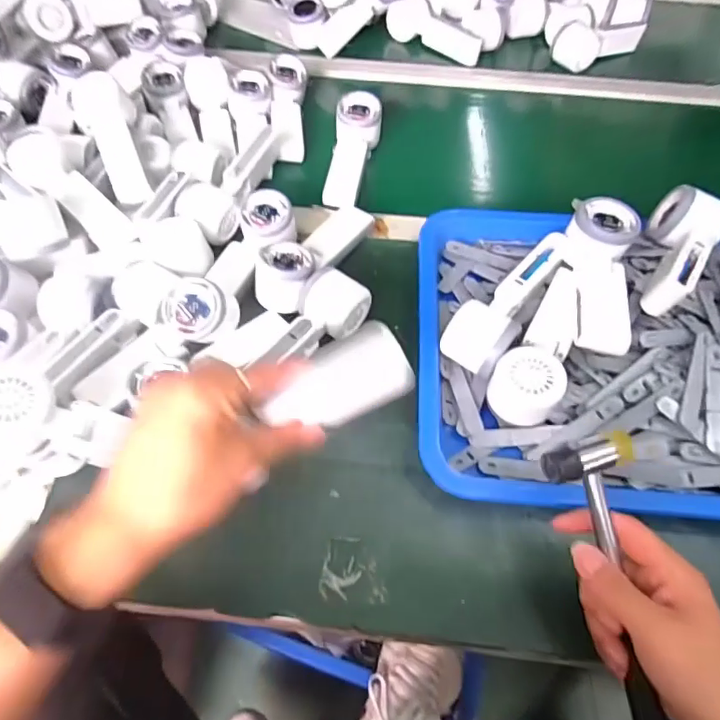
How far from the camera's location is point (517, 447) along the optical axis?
0.45 metres

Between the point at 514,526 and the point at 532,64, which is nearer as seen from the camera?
the point at 514,526

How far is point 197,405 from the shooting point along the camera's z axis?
0.881 feet

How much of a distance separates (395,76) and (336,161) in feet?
0.94

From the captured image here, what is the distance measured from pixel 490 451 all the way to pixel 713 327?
23.7 centimetres

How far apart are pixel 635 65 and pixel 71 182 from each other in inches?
47.63

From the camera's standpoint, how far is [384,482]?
0.44 metres

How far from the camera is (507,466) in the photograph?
0.44 metres

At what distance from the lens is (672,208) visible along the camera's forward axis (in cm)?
52.6

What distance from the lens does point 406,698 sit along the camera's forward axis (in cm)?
58.1

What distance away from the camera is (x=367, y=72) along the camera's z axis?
31.27 inches

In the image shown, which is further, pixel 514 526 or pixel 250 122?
pixel 250 122

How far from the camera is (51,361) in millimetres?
438

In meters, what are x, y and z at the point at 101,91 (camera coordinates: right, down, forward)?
(-0.293, -0.304, 0.551)

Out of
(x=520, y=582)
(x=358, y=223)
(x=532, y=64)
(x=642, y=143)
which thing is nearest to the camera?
(x=520, y=582)

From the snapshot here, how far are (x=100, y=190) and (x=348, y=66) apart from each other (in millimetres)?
459

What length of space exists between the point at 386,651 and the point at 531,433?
35.9 centimetres

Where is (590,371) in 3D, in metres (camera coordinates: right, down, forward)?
(0.211, 0.010, 0.474)

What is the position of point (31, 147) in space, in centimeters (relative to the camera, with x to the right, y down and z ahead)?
(-36.2, -23.5, 53.3)

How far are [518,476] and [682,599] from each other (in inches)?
5.44

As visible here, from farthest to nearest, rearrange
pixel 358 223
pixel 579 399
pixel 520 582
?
1. pixel 358 223
2. pixel 579 399
3. pixel 520 582

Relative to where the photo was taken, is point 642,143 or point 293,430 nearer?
point 293,430

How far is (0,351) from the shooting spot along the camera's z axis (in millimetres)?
435
